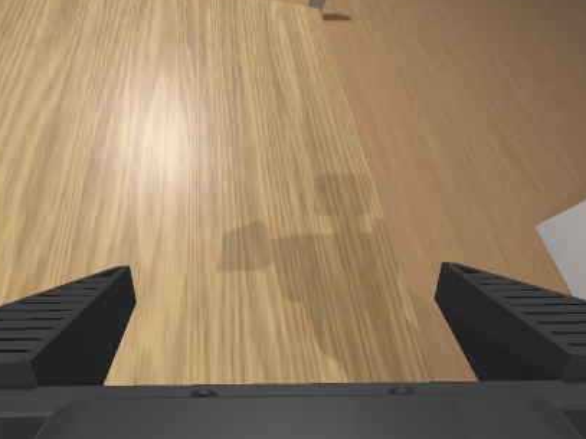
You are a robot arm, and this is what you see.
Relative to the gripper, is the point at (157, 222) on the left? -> Yes
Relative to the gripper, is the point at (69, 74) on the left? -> Yes
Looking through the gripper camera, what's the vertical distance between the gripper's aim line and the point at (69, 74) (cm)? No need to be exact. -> 5 up
